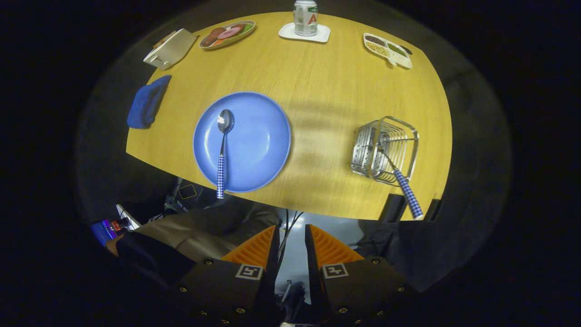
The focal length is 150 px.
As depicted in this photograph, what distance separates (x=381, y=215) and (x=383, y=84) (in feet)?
1.18

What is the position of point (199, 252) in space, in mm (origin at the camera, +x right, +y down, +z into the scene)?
(-181, 181, 197)

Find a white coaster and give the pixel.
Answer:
(313, 38)

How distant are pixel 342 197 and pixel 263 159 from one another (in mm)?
181

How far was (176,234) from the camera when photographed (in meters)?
0.22

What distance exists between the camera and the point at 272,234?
0.12 meters

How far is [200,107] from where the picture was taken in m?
0.29

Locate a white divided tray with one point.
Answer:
(387, 50)

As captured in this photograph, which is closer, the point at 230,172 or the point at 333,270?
the point at 333,270

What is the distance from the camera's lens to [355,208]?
293 millimetres

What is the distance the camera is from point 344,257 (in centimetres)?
8.0

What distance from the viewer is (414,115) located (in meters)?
0.26

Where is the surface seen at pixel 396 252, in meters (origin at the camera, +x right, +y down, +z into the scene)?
(0.867, 0.807, 0.832)

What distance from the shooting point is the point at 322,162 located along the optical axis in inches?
11.30

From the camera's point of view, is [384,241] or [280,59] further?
[384,241]

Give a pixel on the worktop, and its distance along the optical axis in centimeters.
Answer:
(327, 99), 27.3 centimeters

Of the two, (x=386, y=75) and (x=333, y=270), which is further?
(x=386, y=75)

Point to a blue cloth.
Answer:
(148, 101)

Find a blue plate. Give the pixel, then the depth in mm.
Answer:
[263,136], 283 mm

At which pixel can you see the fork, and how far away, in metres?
[399, 179], 0.176 metres

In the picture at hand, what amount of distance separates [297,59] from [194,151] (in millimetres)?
342

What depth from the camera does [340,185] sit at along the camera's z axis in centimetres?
28.9

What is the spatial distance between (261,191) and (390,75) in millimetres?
467
